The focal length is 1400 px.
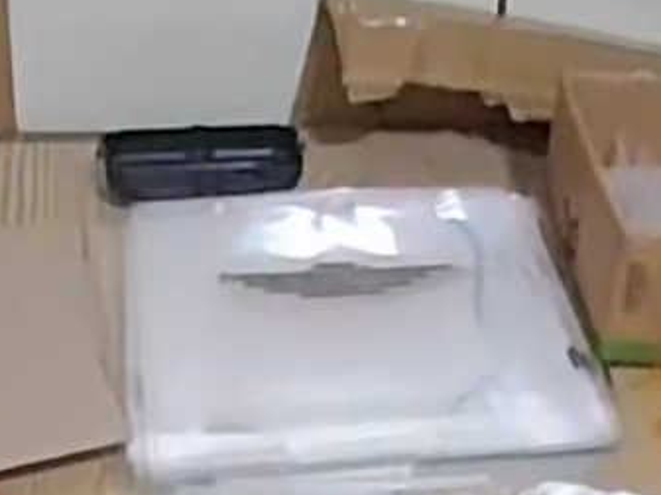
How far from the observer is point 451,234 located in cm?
72.8

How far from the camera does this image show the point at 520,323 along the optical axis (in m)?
0.673

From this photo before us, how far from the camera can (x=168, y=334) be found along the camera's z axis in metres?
0.663

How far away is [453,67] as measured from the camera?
83.0 cm

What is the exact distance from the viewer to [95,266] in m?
0.720

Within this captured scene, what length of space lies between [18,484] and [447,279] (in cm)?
24.1

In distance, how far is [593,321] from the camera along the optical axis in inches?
26.39

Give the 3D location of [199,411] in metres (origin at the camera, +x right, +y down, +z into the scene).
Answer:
(-0.057, 0.072, 0.615)

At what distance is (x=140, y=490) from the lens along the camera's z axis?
0.575 m

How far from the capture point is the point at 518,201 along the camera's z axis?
2.452ft

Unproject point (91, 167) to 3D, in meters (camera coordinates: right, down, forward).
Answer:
(-0.137, -0.045, 0.811)

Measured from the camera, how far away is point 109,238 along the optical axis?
0.748 metres

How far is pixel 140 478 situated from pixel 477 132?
0.383 metres

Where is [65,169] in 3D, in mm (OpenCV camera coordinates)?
(-151, -44, 809)

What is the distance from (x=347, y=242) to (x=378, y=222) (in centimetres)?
2.4
